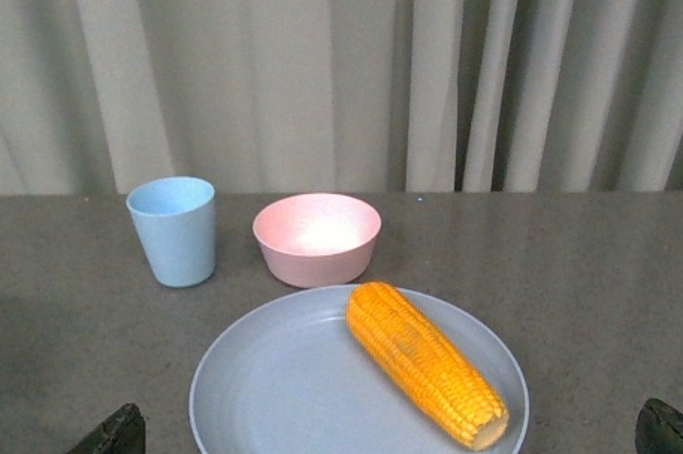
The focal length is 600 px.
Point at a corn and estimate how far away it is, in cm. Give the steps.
Pixel: (410, 348)
Edge pixels: (402, 388), (450, 340)
Size in the image = √((450 - 402)² + (388 - 340)²) = 68 px
Actual size ≈ 4.5 cm
Depth = focal length × actual size / size in the image = 600 × 4.5 / 68 = 39.7 cm
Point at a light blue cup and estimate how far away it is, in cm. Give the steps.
Pixel: (187, 196)
Edge pixels: (171, 178), (171, 285)
Size in the image = 285 - 178 = 107 px
Actual size ≈ 10.3 cm
Depth = focal length × actual size / size in the image = 600 × 10.3 / 107 = 57.8 cm
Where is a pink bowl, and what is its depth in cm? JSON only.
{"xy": [317, 236], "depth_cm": 61.8}
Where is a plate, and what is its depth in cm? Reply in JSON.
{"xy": [304, 426], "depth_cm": 40.6}
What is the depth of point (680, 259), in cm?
59.7
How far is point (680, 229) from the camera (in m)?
0.653
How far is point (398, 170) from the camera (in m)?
0.738
